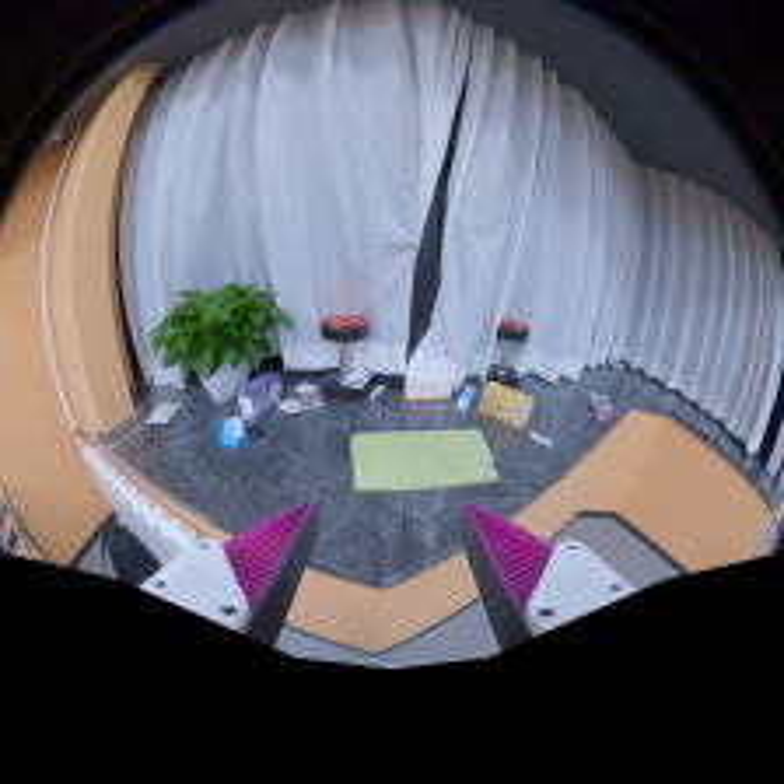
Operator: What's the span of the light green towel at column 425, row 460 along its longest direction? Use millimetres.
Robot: I make the light green towel at column 425, row 460 about 370 millimetres.
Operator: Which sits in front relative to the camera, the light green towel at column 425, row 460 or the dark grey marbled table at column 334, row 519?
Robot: The dark grey marbled table is closer.
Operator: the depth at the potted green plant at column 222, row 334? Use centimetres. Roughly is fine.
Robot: It's roughly 79 centimetres from the lens.
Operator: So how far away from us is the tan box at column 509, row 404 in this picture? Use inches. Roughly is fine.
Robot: About 38 inches from the camera.
